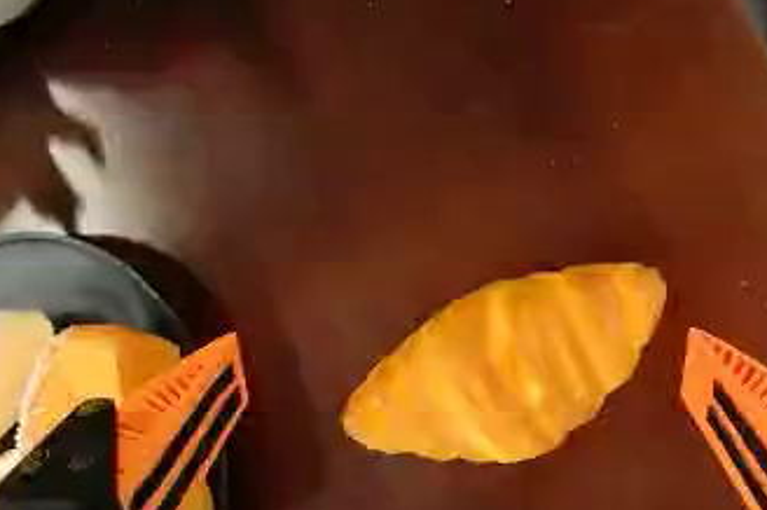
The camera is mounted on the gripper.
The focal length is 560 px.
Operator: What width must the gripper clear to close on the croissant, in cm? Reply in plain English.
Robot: I'd put it at 6.5 cm.
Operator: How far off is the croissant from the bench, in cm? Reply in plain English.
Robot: Around 12.1 cm.
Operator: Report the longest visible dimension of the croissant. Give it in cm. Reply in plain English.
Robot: 12.4 cm end to end.
